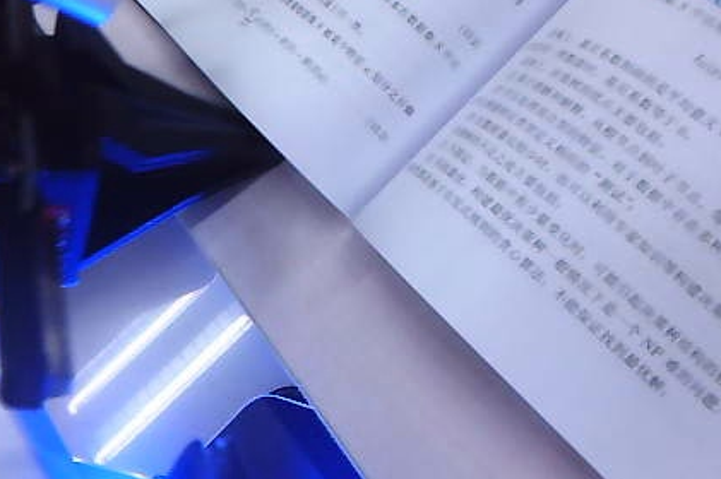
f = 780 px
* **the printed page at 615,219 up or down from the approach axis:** down
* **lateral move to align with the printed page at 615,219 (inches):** right by 3.6
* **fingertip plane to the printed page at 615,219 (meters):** 0.106
